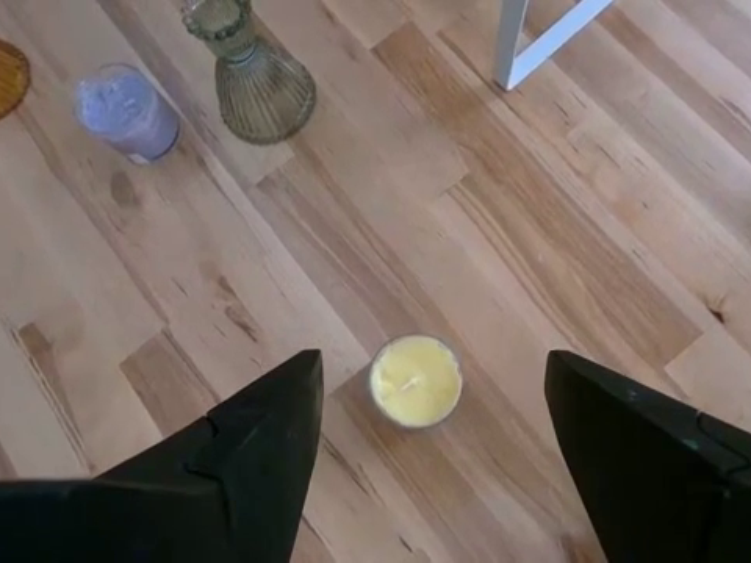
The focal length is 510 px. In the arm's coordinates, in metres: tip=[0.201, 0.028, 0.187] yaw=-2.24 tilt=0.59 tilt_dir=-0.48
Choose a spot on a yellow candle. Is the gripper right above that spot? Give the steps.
Yellow candle: pixel (415, 380)
Where the gripper would land: (456, 386)
Error right in the picture ~ -0.022 m
Error up in the picture ~ 0.003 m
Picture right, in the arm's axes = (cos(yaw), sin(yaw)) = (cos(-2.24), sin(-2.24)) = (-0.620, -0.784)
Picture up, in the arm's axes = (-sin(yaw), cos(yaw)) = (0.784, -0.620)
Move = error right * picture right + error up * picture up = -0.022 * (-0.620, -0.784) + 0.003 * (0.784, -0.620) = (0.016, 0.015) m
Target = tip + move = (0.201, 0.028) + (0.016, 0.015) = (0.217, 0.043) m
Distance to move = sqrt(0.016**2 + 0.015**2) = 0.022 m
Lined up (within 0.02 m)? 0.022 >= 0.02, so no
